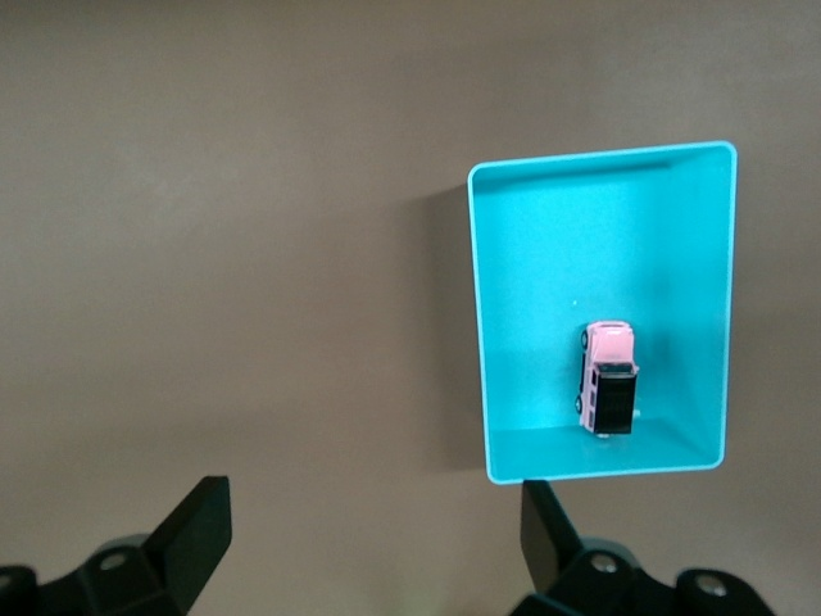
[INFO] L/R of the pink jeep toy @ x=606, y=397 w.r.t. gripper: right
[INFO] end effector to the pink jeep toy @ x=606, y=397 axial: 0.374 m
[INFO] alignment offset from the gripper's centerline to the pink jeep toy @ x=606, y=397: 0.227 m right; 0.081 m down
